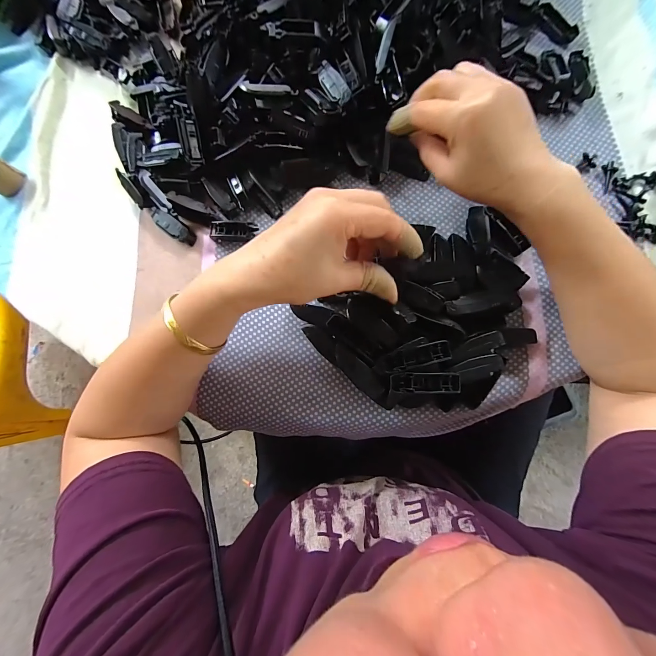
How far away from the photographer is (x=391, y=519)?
27.9 centimetres

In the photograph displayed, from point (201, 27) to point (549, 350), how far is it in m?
0.48

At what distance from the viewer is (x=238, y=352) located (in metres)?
0.30

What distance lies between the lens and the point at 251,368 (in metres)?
0.29

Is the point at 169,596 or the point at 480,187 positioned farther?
the point at 480,187

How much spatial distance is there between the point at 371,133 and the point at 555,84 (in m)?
0.19

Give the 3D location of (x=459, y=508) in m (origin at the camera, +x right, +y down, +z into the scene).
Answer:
(0.117, 0.161, 0.270)

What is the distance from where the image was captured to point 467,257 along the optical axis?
0.28m

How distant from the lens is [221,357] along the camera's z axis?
297 mm

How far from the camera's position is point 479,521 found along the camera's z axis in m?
0.25

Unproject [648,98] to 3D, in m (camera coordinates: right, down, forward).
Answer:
(0.328, -0.235, 0.310)

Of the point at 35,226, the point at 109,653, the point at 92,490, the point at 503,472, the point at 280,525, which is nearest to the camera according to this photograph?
the point at 109,653

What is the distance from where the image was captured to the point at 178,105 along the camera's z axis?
28.0 cm

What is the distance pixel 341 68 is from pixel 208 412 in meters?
0.35

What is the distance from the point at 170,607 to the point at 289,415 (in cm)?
15.0

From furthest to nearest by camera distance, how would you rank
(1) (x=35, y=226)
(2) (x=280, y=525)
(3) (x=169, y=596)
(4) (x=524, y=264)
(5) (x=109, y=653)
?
(1) (x=35, y=226), (4) (x=524, y=264), (2) (x=280, y=525), (3) (x=169, y=596), (5) (x=109, y=653)

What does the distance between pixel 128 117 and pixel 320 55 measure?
208mm

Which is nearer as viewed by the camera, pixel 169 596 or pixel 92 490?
pixel 169 596

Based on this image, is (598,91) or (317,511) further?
(598,91)

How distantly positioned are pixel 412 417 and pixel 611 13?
48.3 cm

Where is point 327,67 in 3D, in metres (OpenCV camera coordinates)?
(0.000, -0.237, 0.276)

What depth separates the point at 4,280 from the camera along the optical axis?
32.7 centimetres

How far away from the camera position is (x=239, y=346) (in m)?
0.30
